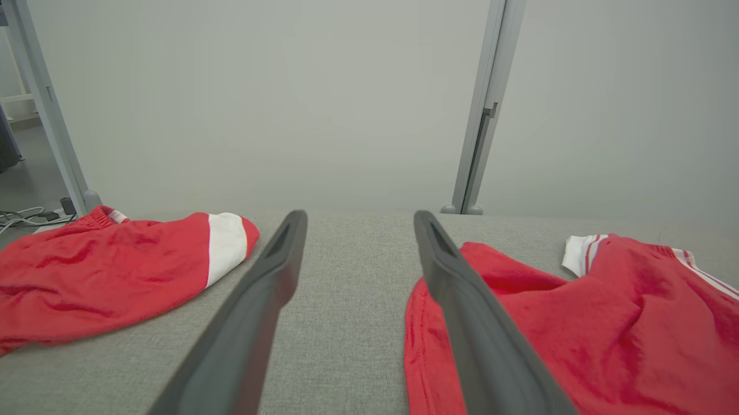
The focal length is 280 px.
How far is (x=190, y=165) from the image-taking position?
27.37 inches

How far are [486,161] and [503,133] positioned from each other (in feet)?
0.25

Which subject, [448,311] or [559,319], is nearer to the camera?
[448,311]

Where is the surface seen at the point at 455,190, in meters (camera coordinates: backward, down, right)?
(-0.727, -0.023, 0.221)

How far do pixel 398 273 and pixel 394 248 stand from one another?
1.91 inches

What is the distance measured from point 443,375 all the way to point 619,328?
14.1cm

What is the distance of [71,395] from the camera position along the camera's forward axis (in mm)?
177

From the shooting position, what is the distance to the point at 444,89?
618mm

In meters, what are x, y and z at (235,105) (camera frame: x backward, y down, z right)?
(-0.633, -0.213, -0.301)

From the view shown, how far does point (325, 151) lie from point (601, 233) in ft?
1.79

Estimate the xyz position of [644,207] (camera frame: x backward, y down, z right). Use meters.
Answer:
(-0.742, 0.021, 0.748)

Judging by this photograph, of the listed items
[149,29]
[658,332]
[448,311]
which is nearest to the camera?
[448,311]

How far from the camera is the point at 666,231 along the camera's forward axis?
0.42m

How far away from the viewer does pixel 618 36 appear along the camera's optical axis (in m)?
0.57

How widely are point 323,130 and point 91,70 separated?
532mm

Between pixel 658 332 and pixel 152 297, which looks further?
pixel 152 297

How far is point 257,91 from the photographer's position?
620 mm

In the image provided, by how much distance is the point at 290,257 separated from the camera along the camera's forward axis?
0.08 meters

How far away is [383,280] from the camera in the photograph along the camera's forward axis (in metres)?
0.29

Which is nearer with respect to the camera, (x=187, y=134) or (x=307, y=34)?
(x=307, y=34)

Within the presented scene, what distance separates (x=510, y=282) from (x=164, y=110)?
0.76 meters

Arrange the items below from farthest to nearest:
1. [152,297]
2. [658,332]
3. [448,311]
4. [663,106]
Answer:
[663,106], [152,297], [658,332], [448,311]

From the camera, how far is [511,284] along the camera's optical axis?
25.3cm
